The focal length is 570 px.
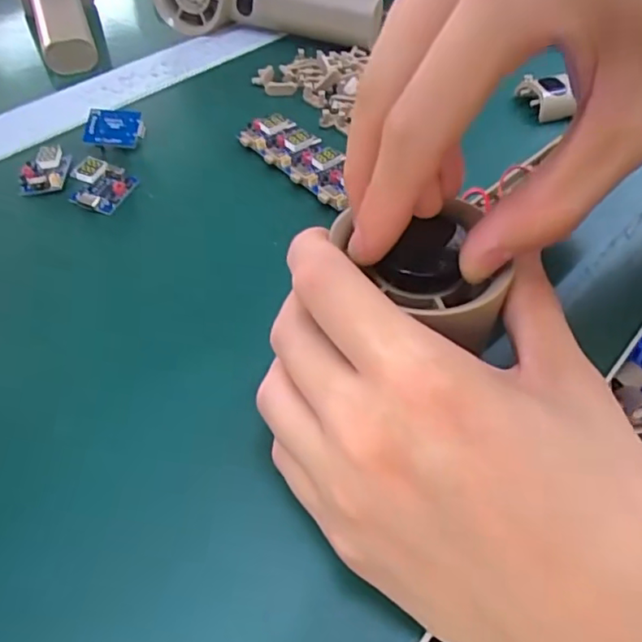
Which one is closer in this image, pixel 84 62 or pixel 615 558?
pixel 615 558

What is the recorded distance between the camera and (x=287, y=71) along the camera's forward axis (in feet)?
1.19

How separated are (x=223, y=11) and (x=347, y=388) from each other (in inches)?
13.47

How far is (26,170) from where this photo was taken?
0.943ft

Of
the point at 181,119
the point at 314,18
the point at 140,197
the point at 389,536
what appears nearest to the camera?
the point at 389,536

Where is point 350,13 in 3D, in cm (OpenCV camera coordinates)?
(1.9, -20.2, 37.6)

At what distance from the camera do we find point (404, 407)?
0.14m

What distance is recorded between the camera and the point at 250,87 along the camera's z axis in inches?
14.05

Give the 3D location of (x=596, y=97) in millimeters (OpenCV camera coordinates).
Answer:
(67, -54, 139)

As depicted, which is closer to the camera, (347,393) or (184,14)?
(347,393)

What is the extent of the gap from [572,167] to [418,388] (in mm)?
70

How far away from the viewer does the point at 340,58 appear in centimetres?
36.0

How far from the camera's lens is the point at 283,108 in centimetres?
34.4

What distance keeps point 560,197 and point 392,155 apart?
4.7cm

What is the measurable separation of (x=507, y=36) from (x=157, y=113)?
0.26 metres

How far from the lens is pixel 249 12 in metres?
0.40

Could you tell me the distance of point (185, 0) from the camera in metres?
0.40

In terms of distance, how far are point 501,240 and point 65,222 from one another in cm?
20.6

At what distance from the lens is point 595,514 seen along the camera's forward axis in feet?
0.42

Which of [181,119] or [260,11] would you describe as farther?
[260,11]

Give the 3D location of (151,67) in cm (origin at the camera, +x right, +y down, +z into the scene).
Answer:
(-10.9, -16.3, 36.9)

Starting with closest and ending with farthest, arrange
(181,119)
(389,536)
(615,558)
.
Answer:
(615,558) → (389,536) → (181,119)

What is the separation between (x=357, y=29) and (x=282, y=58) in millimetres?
53
